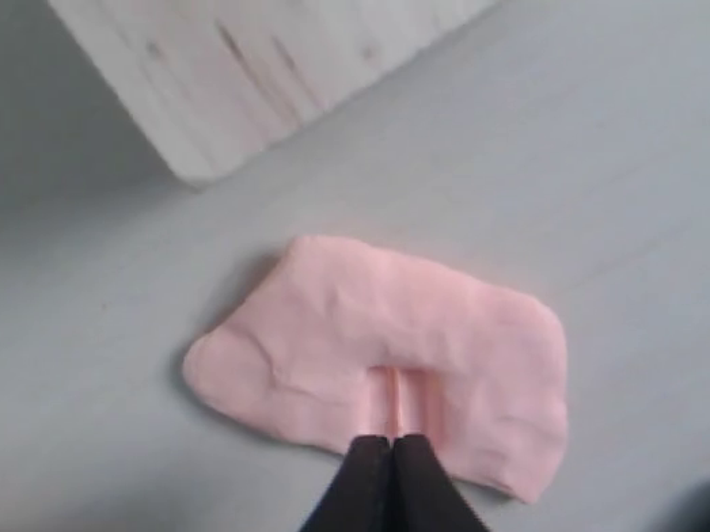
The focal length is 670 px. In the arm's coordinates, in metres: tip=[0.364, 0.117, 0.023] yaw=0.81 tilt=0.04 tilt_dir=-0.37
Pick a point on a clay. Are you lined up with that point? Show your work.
Clay: pixel (361, 338)
Going straight down, the gripper lands at: (387, 393)
Gap right in the picture ≈ -0.006 m
Gap up in the picture ≈ 0.014 m
Picture right, in the arm's axes = (cos(yaw), sin(yaw)) = (cos(0.81), sin(0.81)) = (0.689, 0.724)
Picture up, in the arm's axes = (-sin(yaw), cos(yaw)) = (-0.724, 0.689)
Move = gap right · picture right + gap up · picture up = -0.006 · (0.689, 0.724) + 0.014 · (-0.724, 0.689) = (-0.014, 0.005) m
Goal = tip + move = (0.364, 0.117) + (-0.014, 0.005) = (0.350, 0.122) m
Length of the move = √((-0.014)² + 0.005²) = 0.015 m
Lined up (within 0.02 m)? 0.015 < 0.02, so yes
